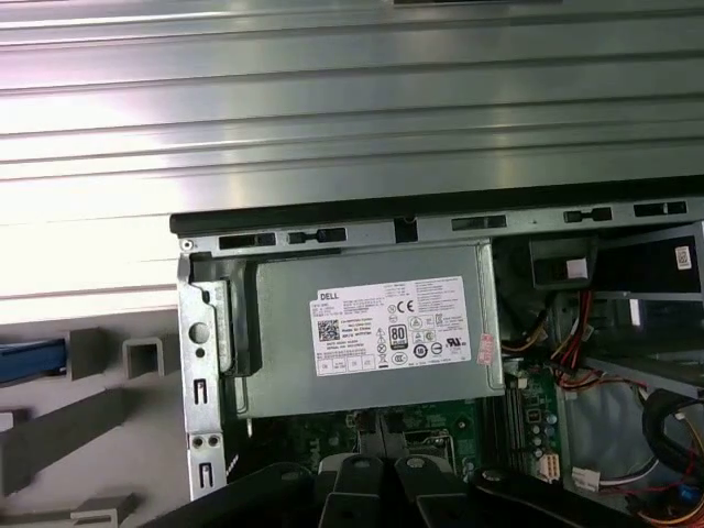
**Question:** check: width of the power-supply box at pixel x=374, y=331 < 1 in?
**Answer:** no

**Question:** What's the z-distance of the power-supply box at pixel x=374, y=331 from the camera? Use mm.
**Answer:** 216 mm

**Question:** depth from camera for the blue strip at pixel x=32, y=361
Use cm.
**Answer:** 29.2 cm

